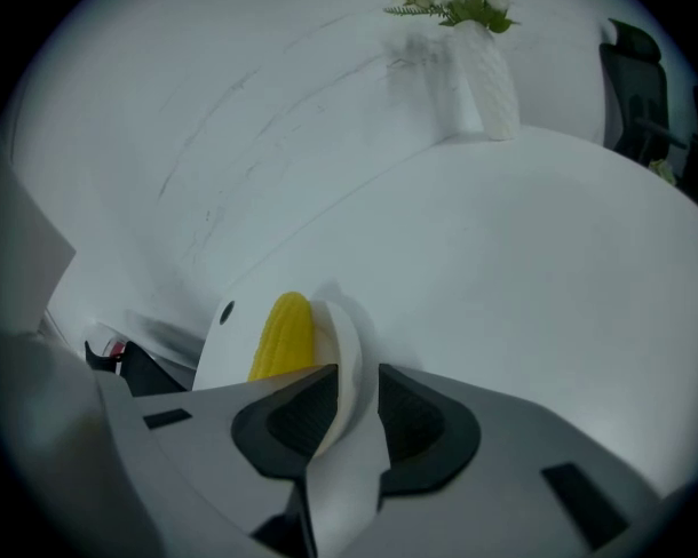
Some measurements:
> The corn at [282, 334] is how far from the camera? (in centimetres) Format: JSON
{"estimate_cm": 13.9}
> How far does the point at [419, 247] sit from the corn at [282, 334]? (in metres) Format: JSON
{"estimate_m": 0.154}
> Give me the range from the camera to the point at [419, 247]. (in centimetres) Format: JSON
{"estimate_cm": 16.6}
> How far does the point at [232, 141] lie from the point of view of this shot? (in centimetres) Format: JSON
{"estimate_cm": 25.6}
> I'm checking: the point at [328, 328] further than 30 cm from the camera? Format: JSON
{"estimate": false}
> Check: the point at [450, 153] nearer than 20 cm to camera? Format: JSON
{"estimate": false}
